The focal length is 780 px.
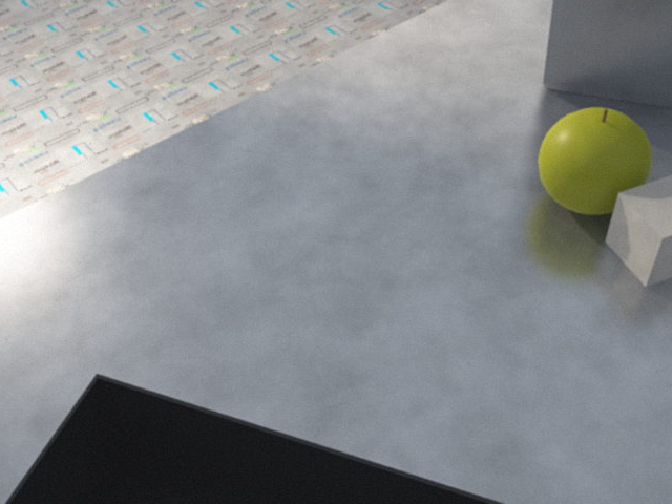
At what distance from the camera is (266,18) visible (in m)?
2.438

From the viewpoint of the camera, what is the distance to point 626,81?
69.0cm

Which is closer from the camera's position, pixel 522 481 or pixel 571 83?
pixel 522 481

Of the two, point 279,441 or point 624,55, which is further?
point 624,55

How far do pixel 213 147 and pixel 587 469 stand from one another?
418 millimetres

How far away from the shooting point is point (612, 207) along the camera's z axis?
1.909 feet

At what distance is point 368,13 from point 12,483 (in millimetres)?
2154

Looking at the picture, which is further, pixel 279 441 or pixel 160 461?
pixel 160 461

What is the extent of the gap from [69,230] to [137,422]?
241 millimetres

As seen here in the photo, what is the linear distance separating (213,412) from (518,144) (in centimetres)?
39.4

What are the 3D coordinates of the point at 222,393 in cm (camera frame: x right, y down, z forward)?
(-7.6, 9.4, 52.1)

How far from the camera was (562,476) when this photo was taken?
0.465 m

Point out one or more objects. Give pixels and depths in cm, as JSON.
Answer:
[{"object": "block", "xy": [663, 229], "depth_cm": 53.0}]

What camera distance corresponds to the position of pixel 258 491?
1.511 feet

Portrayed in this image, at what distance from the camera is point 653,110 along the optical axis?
70.1 centimetres

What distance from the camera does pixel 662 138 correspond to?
0.674 metres

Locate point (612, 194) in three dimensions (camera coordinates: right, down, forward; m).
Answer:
(0.204, -0.042, 0.569)

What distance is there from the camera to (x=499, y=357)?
0.527 m
